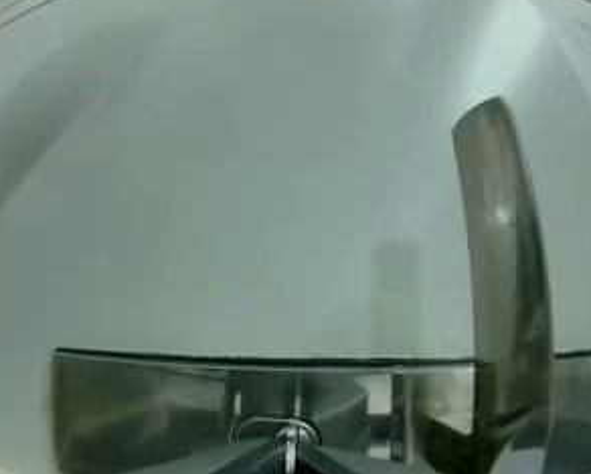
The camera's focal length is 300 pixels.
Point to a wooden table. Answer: There isn't a wooden table in this view.
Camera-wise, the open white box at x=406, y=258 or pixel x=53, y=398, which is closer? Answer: This image doesn't seem to have an open white box in it.
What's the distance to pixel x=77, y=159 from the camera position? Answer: Somewhere near 18.9 centimeters.
